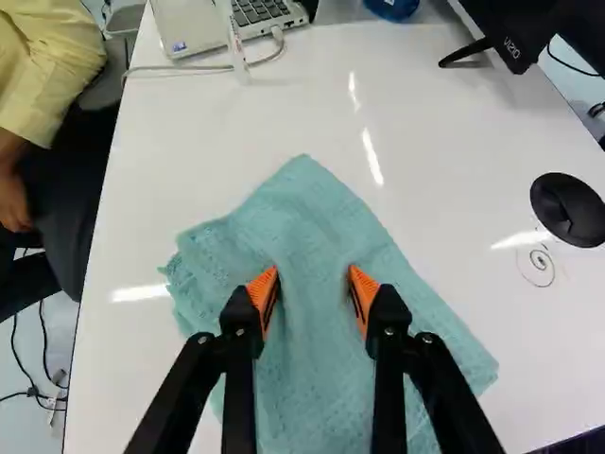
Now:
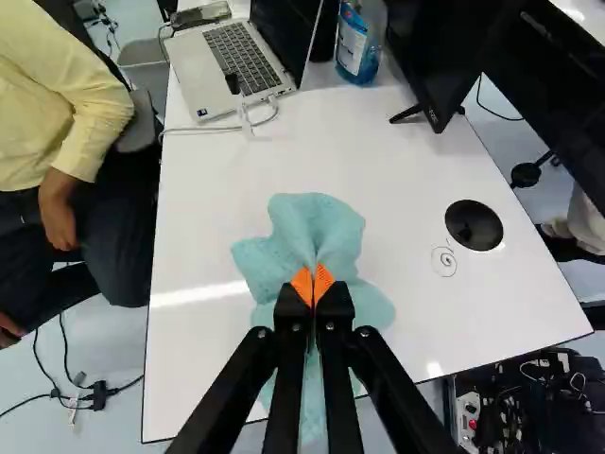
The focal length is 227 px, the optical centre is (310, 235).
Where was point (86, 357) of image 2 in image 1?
[66, 354]
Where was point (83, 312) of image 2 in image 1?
[63, 303]
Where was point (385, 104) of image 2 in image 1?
[430, 44]
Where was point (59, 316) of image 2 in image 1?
[38, 307]
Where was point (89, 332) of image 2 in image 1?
[70, 326]
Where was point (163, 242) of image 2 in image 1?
[106, 221]
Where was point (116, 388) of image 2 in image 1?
hidden
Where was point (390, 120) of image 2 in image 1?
[440, 63]
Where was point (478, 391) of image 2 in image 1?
hidden
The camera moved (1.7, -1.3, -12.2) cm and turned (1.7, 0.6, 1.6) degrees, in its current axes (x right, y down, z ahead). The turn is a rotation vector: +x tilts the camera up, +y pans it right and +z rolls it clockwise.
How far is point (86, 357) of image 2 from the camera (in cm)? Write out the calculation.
In image 1: (66, 354)
Lens distortion: too large to triangulate
Estimated depth ~ 98.4 cm
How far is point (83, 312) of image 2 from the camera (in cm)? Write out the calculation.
In image 1: (63, 303)
Lens distortion: too large to triangulate
Estimated depth ~ 105.9 cm
